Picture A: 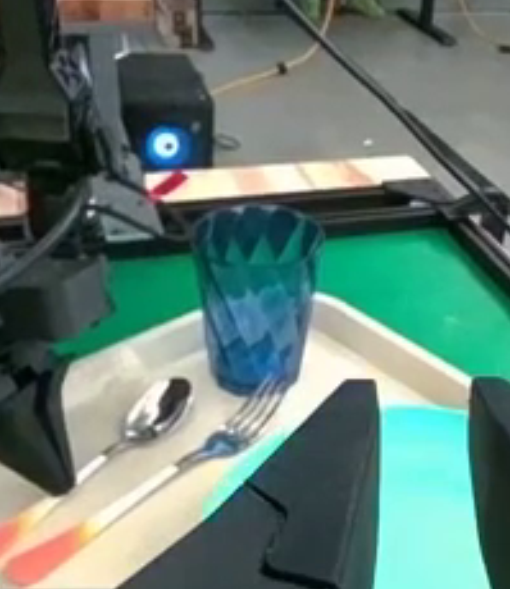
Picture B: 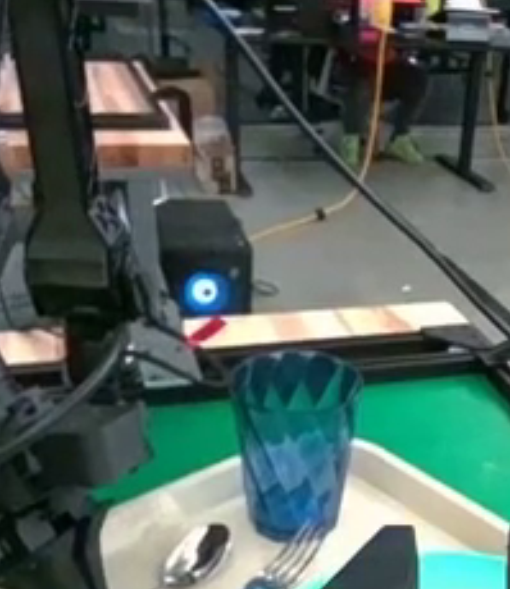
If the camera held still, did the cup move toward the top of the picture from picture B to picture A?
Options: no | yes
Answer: yes
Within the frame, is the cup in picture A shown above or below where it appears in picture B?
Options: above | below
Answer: above
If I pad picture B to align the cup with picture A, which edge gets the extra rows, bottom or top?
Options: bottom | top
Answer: bottom
